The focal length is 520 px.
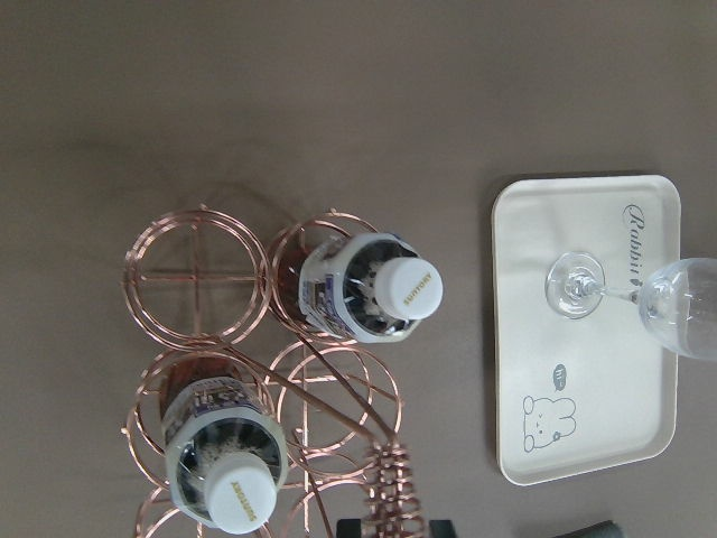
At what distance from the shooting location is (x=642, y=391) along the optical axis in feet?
1.871

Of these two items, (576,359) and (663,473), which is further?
(663,473)

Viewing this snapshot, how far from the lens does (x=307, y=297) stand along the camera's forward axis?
34.8 centimetres

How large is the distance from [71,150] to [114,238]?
0.238ft

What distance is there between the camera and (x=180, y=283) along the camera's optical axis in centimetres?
42.9

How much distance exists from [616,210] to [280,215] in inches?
13.61

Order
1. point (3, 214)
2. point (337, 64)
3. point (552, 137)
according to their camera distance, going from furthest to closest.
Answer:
point (552, 137), point (337, 64), point (3, 214)

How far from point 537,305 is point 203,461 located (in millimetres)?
376

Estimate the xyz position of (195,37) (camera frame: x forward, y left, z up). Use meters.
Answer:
(0.414, 0.130, 0.186)

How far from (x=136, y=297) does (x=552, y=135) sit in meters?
0.411

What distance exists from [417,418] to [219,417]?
0.272 meters

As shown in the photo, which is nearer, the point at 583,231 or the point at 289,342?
the point at 289,342

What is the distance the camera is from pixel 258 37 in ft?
1.401

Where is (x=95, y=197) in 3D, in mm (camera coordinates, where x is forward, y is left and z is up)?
(405, 205, 58)

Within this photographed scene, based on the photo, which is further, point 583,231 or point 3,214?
point 583,231

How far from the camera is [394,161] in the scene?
1.541 ft

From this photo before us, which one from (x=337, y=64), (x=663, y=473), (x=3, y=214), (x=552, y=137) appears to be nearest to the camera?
(x=3, y=214)

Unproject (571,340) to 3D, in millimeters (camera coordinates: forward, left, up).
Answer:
(538, -220, -70)

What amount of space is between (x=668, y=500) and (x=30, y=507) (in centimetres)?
65.0

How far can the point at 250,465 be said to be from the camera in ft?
0.778

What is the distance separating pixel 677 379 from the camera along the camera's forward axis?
0.583 meters

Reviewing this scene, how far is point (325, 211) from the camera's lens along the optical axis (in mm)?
457

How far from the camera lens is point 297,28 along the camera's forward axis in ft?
1.428
